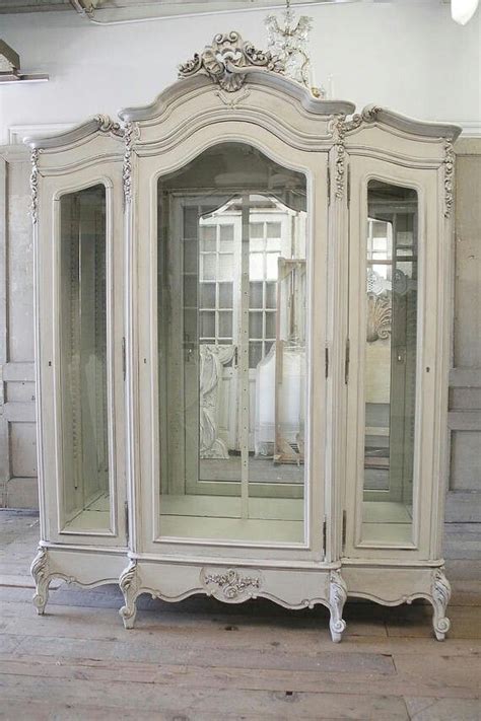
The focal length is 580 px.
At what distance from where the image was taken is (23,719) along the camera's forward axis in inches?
64.2

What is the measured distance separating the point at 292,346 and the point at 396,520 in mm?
732

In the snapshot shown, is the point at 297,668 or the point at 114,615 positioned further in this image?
the point at 114,615

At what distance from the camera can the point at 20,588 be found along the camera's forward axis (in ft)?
7.92

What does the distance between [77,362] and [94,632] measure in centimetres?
98

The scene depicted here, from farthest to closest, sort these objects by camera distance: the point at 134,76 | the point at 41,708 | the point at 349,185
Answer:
the point at 134,76 > the point at 349,185 > the point at 41,708

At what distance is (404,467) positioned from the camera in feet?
6.86

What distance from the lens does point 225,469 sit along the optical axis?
232 centimetres

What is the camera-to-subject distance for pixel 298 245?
2.08 meters

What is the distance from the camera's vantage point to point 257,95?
1929 mm

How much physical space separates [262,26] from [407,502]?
8.00 ft

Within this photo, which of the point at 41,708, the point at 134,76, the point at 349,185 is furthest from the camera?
the point at 134,76

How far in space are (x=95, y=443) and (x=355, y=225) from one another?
125 centimetres

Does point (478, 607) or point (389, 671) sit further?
point (478, 607)

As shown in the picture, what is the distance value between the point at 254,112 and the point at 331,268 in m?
0.58

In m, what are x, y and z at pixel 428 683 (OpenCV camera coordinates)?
(0.58, 1.00, 1.79)

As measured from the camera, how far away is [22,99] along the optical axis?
3152mm

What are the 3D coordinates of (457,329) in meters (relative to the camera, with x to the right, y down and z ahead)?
(1.11, -0.16, 2.97)

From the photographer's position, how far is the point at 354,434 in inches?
79.9

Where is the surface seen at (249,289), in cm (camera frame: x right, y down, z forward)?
(3, -28, 225)

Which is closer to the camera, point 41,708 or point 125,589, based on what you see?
point 41,708

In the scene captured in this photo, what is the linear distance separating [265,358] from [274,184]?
2.12 feet

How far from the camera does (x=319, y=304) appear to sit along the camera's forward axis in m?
1.97
